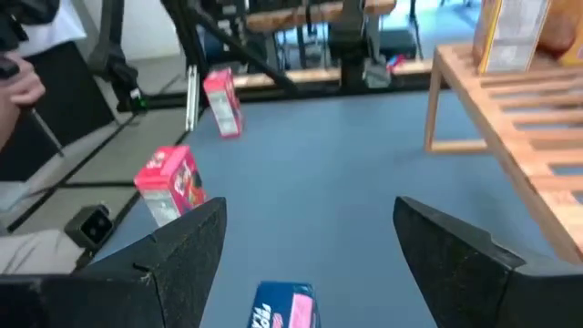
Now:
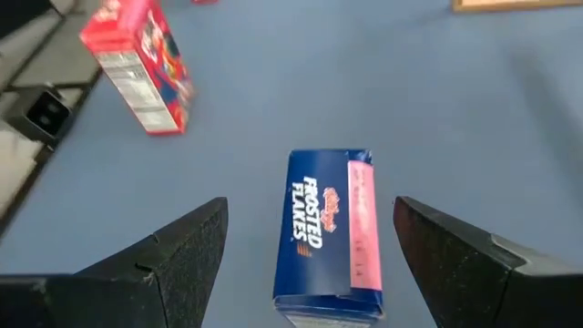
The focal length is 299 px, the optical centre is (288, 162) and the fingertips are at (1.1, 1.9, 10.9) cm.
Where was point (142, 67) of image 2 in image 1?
[172, 200]
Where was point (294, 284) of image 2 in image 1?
out of view
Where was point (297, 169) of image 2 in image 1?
[260, 297]
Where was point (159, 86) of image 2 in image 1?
[182, 211]
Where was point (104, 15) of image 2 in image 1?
[152, 164]
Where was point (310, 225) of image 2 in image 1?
out of view
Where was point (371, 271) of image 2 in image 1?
out of view
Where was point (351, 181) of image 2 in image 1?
[293, 310]
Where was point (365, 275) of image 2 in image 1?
out of view
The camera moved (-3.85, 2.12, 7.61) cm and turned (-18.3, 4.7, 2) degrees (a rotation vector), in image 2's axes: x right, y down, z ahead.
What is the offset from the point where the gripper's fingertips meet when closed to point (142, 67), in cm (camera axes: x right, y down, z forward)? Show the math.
Same point in image 1: (172, 200)
Lens distortion: small
With the camera's turn undone = (172, 200) rotated by (18.3, -4.7, -2) degrees = (141, 108)
Parallax in y = 108 - 67 = 41 px
Pixels from centre = 108 - 162 = -54 px
Depth = (focal length * move down - pixels from centre * move ahead) / parallax = (299 * 2.12 - (-54) * 7.61) / 41 = (633.88 - (-410.94)) / 41 = 1044.82 / 41 = 25.5 cm
Right of the camera = (x - centre x) * depth / focal length = (142 - 288) * 25.5 / 299 = -12.5 cm
Down from the camera = (y - centre y) * depth / focal length = (67 - 162) * 25.5 / 299 = -8.1 cm
From the fingertips = (right, down, depth) - fingertips = (-12.5, -8.1, 25.5) - (1.1, 1.9, 10.9) = (-13.6, -10.0, 14.6) cm
If I closed now, would that point be between the fingertips? no
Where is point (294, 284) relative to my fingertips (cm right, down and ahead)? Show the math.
Same point in image 1: out of view, so can't triangulate
Depth by eye ≈ 11.3 cm
Right of the camera = (x - centre x) * depth / focal length = (294 - 288) * 11.3 / 299 = 0.2 cm
Down from the camera = (y - centre y) * depth / focal length = (284 - 162) * 11.3 / 299 = 4.6 cm
From the fingertips = (right, down, depth) - fingertips = (0.2, 4.6, 11.3) - (1.1, 1.9, 10.9) = (-0.9, 2.7, 0.4) cm
If I closed now, would that point be between the fingertips? no
